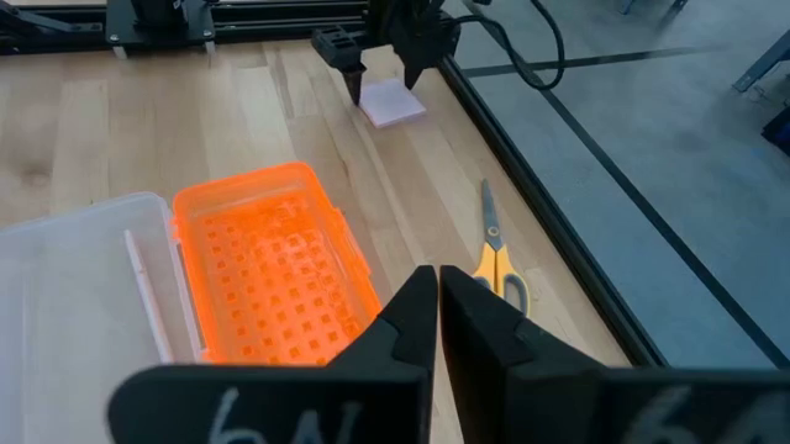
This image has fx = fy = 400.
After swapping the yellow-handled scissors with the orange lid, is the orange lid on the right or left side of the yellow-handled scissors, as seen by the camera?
Right.
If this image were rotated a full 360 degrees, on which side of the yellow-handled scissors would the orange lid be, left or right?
Left.
